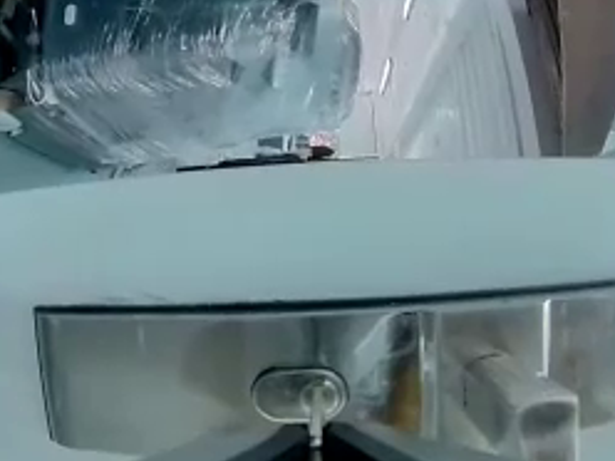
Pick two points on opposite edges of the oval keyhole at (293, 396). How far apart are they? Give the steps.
True span: about 3.7 cm
Endpoints: (251, 396), (348, 396)
Span in pixels = 348 - 251 = 97 px
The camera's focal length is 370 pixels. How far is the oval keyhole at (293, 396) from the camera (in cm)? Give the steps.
Depth = focal length * true span / span in pixels = 370 * 3.7 / 97 = 14.1 cm
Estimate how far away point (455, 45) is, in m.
2.024
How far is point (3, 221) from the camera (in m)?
0.148
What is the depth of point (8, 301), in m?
0.146
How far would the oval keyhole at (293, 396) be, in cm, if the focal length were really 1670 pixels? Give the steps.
Depth = focal length * true span / span in pixels = 1670 * 3.7 / 97 = 63.7 cm
